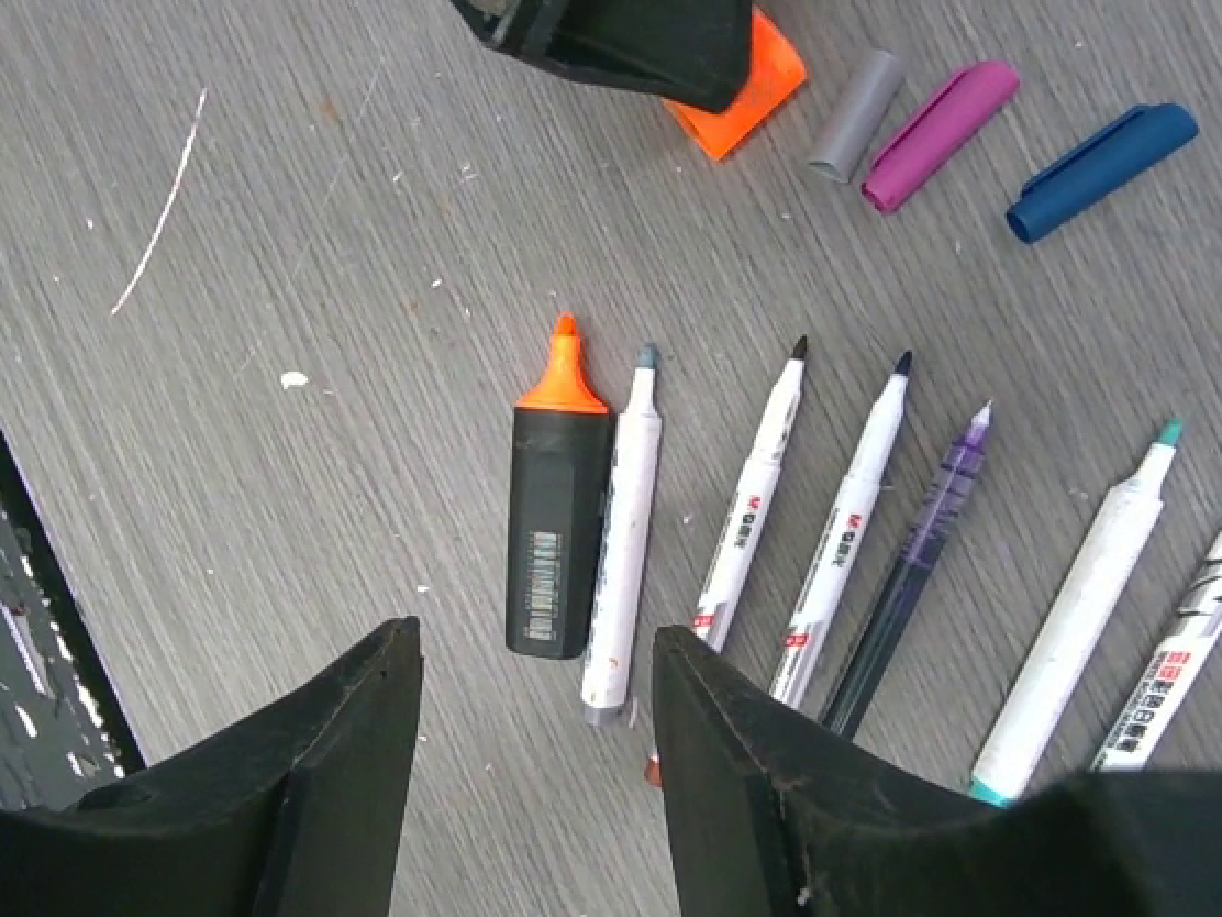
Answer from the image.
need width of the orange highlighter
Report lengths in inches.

about 1.1 inches

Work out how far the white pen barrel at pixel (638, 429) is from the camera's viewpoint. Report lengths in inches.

about 9.6 inches

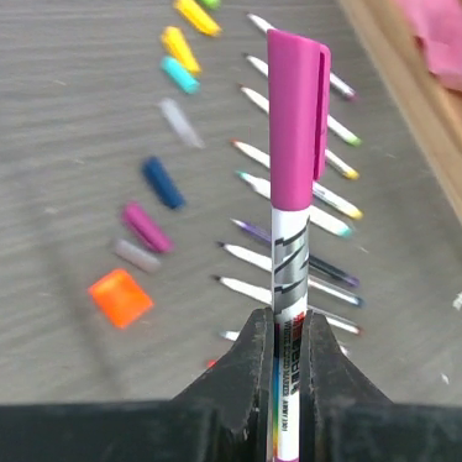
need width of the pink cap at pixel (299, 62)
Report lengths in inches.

about 0.5 inches

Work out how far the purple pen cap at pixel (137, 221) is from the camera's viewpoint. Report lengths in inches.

about 13.1 inches

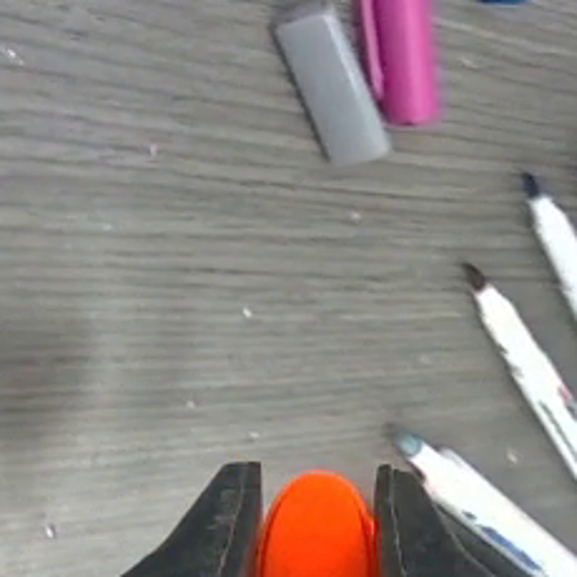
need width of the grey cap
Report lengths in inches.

about 0.5 inches

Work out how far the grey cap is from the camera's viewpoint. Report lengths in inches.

about 7.1 inches

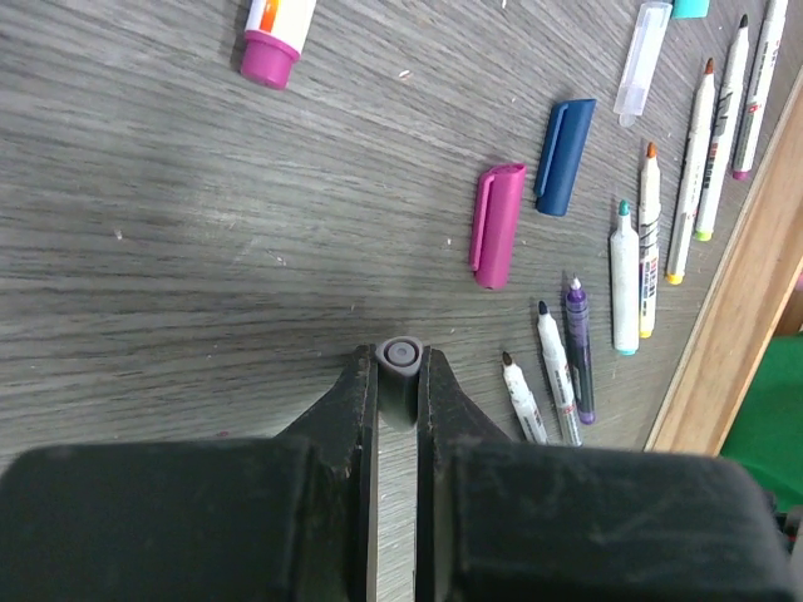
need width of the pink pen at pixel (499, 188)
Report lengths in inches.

about 0.5 inches

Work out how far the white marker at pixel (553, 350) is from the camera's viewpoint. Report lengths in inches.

about 8.8 inches

